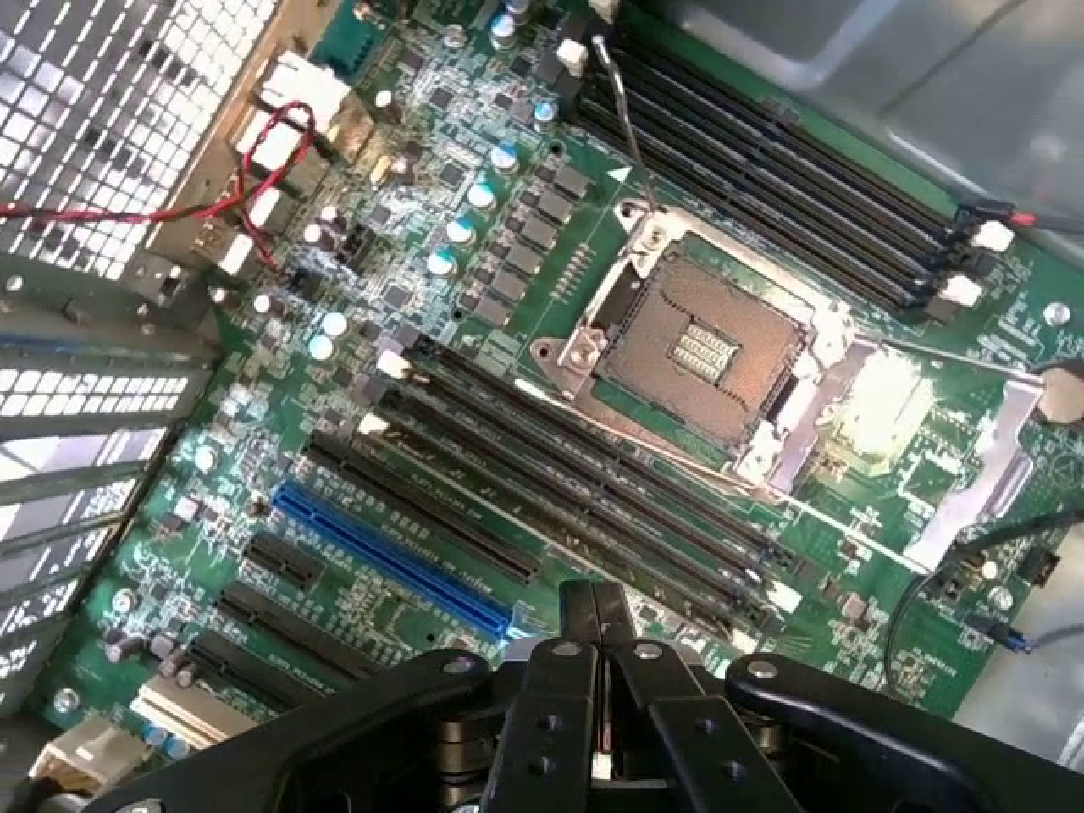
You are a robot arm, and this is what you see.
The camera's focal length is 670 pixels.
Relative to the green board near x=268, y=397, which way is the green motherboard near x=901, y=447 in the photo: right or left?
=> right
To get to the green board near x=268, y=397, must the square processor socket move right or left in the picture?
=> left
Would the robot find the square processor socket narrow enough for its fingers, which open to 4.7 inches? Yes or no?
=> Yes
